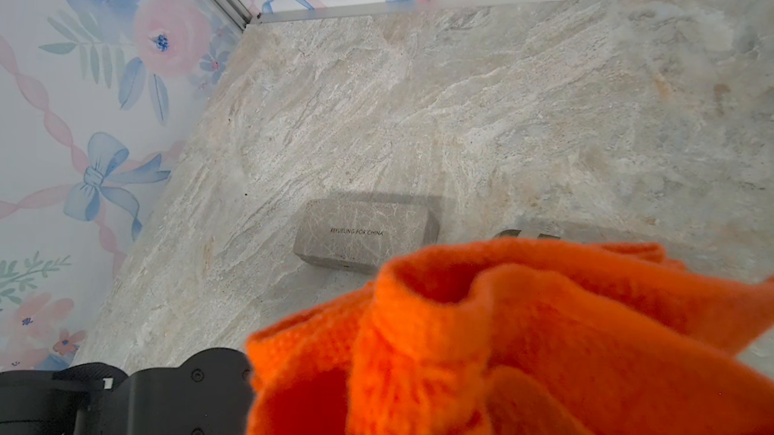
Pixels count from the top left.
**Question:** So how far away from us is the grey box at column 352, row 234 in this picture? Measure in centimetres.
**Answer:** Looks like 42.2cm.

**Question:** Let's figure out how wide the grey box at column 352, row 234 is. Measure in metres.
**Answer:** About 0.072m.

